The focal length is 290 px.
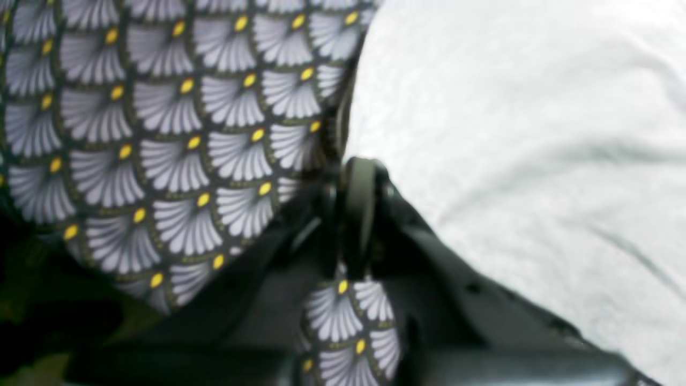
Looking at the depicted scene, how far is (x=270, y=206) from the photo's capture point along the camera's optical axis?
140 millimetres

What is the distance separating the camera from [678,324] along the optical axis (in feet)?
0.555

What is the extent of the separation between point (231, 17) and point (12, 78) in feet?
0.317

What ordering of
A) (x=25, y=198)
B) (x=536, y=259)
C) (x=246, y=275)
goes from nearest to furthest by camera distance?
1. (x=246, y=275)
2. (x=25, y=198)
3. (x=536, y=259)

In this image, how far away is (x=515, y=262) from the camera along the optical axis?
157 millimetres

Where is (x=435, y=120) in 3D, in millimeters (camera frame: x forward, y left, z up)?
(154, -46, 40)

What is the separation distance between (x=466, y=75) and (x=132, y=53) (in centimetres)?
16.6

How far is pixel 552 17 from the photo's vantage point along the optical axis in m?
0.172

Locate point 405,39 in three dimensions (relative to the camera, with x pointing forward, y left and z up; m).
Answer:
(0.153, -0.030, 0.083)

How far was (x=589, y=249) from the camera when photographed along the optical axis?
16.4 cm

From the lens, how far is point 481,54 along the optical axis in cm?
16.1

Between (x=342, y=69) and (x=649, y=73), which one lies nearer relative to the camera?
(x=342, y=69)

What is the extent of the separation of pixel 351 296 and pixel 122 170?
119 millimetres

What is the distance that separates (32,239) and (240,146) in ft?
0.305

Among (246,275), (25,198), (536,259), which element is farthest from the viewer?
(536,259)

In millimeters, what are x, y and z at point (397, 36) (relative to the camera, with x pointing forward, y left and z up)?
(153, -26, 84)

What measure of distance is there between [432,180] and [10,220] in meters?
0.187

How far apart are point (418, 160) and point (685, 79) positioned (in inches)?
7.54

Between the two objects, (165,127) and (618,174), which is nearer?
(165,127)

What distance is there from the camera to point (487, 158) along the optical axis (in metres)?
0.157

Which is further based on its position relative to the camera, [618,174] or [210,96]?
[618,174]

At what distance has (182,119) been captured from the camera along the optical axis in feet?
0.438

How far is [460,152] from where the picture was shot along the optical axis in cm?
15.5
